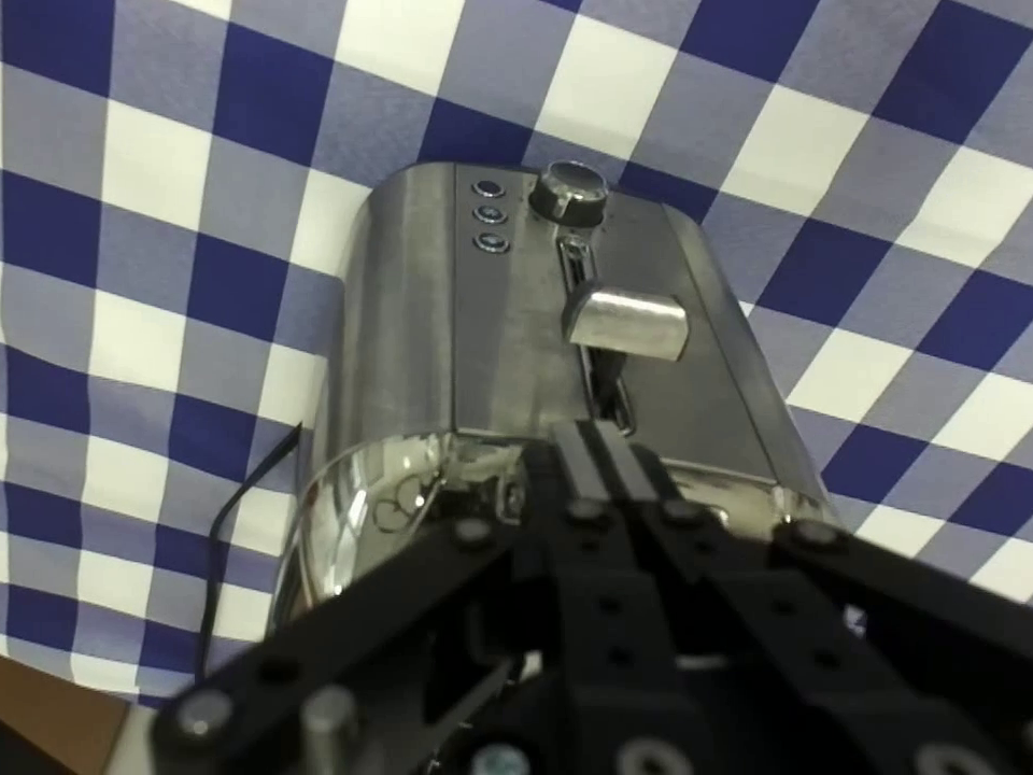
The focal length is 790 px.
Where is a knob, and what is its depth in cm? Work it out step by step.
Pixel: (567, 197)
Edge pixels: (538, 179), (605, 208)
Size in the image = √((605 - 538)² + (208 - 179)²) = 73 px
Actual size ≈ 2.6 cm
Depth = focal length × actual size / size in the image = 790 × 2.6 / 73 = 28.1 cm
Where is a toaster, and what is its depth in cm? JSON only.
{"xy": [543, 310], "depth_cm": 23.6}
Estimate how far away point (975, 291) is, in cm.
35.5
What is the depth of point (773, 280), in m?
0.354
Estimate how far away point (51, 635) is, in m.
0.494
